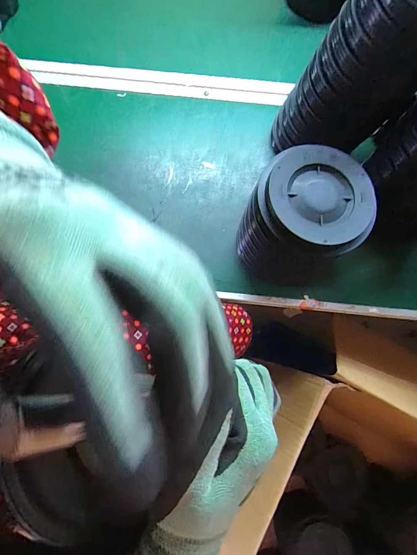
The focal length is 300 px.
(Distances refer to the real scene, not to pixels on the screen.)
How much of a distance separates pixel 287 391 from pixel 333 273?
191 millimetres

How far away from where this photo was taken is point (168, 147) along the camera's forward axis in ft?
1.569

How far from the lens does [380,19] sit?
293mm

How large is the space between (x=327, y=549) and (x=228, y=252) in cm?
57.9

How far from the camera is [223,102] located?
509 mm

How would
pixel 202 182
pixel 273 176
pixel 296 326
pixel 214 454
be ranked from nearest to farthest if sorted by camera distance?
pixel 214 454
pixel 273 176
pixel 202 182
pixel 296 326

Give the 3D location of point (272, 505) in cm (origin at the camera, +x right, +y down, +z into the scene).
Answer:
(8.0, 28.6, 38.2)

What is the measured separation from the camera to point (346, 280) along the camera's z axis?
1.397 ft

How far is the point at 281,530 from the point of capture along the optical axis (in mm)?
589

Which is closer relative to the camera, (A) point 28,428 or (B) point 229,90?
(A) point 28,428

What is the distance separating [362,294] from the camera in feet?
1.392

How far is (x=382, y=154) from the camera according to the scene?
41.2 centimetres

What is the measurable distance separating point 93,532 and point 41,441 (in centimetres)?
11.3

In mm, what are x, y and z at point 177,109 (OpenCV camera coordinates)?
(-52, -277, 503)

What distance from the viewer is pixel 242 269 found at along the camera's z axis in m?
0.431

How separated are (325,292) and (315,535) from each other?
1.601 feet

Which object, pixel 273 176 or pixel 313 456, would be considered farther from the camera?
pixel 313 456

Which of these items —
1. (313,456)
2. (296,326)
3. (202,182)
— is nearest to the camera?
(202,182)

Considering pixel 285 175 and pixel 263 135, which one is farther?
pixel 263 135

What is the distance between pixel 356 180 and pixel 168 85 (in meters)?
0.369

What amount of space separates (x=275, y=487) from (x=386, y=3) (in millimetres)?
541

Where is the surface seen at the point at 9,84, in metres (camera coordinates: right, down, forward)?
(-0.122, -0.119, 0.187)

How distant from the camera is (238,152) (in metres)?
0.482
